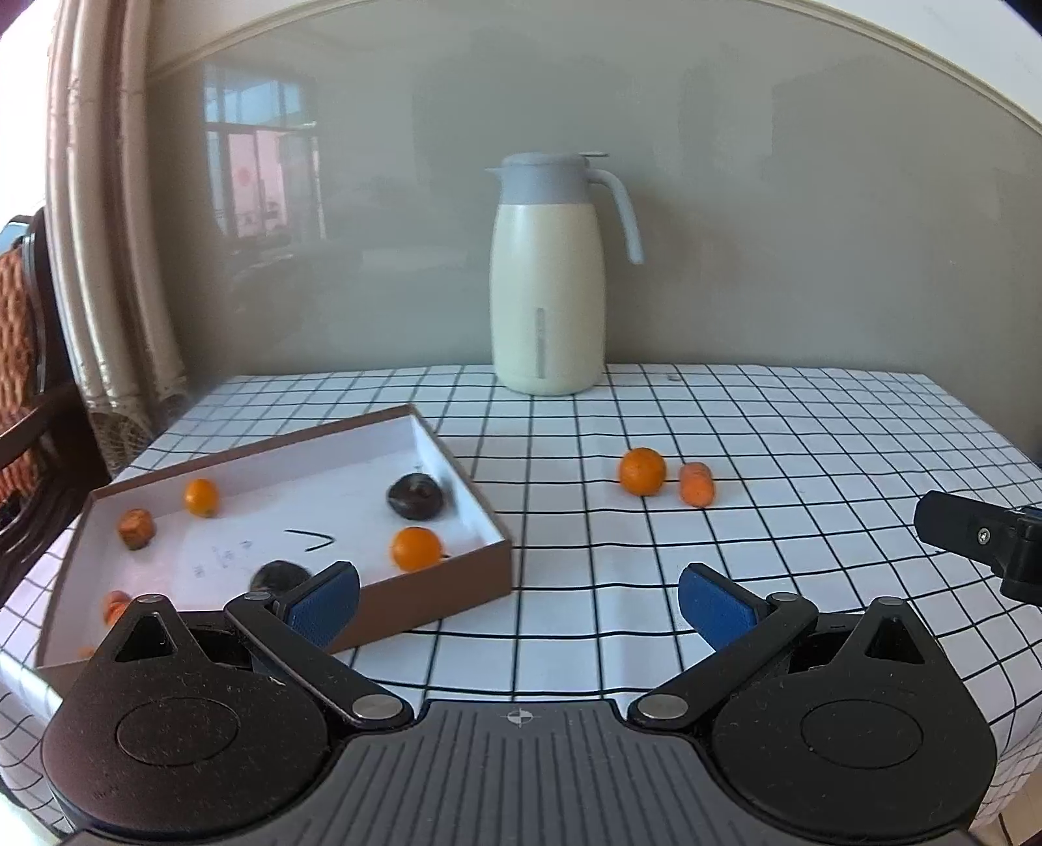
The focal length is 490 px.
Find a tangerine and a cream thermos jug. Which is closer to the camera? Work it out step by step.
Tangerine: pixel (642, 468), depth ≈ 36.5 cm
Cream thermos jug: pixel (548, 256), depth ≈ 46.6 cm
Depths: 36.5 < 46.6
Answer: tangerine
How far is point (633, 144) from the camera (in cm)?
50.1
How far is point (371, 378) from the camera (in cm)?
60.8
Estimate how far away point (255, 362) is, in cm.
65.8
